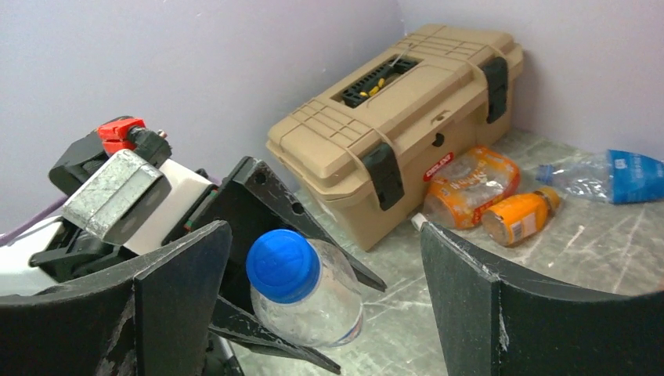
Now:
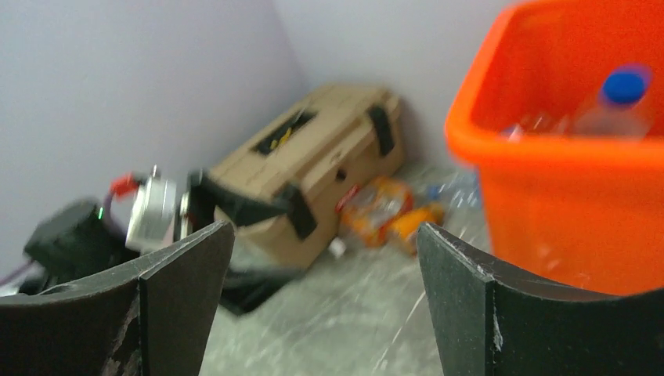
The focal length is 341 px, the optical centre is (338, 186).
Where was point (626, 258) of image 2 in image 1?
out of view
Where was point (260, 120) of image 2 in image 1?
[344, 63]
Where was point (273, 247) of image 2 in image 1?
[352, 213]
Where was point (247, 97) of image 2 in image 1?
[334, 35]
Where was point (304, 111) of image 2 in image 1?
[403, 57]
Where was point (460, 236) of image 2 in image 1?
[577, 234]
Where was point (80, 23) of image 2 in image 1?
out of view
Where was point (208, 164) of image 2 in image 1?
[285, 108]
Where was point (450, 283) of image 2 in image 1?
on the gripper
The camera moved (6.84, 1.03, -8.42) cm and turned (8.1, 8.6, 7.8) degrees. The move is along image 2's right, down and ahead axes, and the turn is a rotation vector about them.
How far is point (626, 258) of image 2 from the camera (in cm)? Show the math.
In image 1: out of view, so can't triangulate
Estimated depth ≈ 25.1 cm
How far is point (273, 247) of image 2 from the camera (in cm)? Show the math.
In image 1: (352, 213)
Lens distortion: small
With the camera's turn undone = (352, 213) rotated by (-8.1, -8.6, -7.8) degrees = (307, 264)
Shift in x = 307 - 273 = 34 px
Pixels from centre = 307 - 338 = -31 px
Depth = (focal length · move right - pixels from centre · move ahead) / shift = (341 · 6.84 - (-31) · (-8.42)) / 34 = (2332.44 - 261.02) / 34 = 2071.42 / 34 = 60.9 cm
